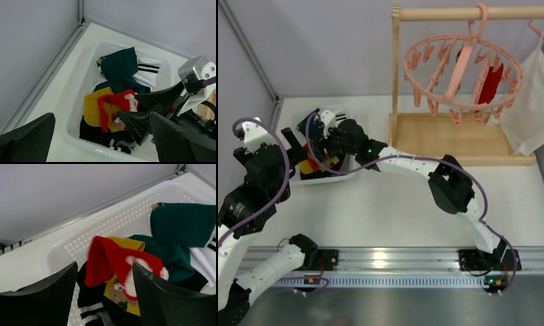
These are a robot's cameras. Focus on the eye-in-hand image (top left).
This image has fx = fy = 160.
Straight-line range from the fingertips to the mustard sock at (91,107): 0.33 m.
